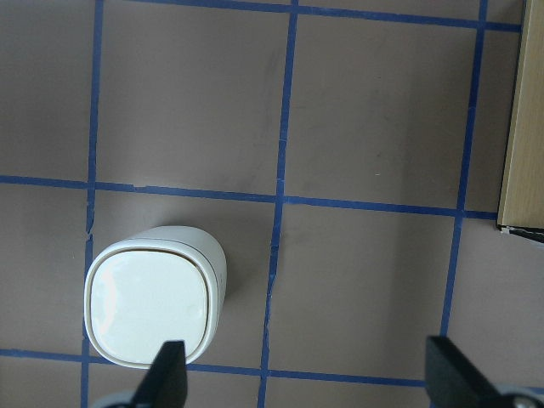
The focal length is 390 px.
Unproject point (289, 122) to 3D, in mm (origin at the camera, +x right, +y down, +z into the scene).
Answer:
(16, -100, 501)

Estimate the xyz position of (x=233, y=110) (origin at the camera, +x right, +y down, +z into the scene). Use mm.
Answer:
(-55, -115, 499)

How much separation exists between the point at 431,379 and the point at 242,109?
41.4cm

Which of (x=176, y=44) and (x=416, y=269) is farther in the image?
(x=416, y=269)

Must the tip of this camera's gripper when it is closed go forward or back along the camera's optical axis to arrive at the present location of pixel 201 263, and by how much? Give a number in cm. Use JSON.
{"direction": "forward", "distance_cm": 22.3}

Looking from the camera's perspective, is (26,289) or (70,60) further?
(26,289)

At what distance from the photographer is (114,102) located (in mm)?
497

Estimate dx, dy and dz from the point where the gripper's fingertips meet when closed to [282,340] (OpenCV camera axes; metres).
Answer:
(-0.003, 0.128, 0.372)

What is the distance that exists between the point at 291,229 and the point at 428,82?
25.6cm

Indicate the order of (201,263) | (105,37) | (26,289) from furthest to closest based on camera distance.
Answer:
(26,289) > (105,37) > (201,263)

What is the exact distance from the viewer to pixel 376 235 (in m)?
0.516

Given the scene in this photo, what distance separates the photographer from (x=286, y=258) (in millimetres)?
520

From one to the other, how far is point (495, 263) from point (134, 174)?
488mm

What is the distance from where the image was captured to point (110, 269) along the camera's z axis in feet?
1.244

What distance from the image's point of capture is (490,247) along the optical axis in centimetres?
51.8

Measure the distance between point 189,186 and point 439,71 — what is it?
13.76 inches

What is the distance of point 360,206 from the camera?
20.17 inches

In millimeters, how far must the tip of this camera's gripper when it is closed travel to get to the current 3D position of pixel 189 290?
245

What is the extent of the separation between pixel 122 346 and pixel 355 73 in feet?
1.343

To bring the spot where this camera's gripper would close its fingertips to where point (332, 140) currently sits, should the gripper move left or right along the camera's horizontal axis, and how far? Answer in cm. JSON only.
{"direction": "right", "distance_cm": 6.1}

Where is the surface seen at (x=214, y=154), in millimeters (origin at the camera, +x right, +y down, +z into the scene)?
(-80, -61, 505)

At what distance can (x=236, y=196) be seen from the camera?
20.11 inches

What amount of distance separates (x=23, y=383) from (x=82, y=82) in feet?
1.375

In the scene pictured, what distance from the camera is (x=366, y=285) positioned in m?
0.523

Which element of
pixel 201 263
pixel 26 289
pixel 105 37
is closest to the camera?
pixel 201 263

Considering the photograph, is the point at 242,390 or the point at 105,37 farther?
the point at 242,390

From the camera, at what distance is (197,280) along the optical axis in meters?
0.383
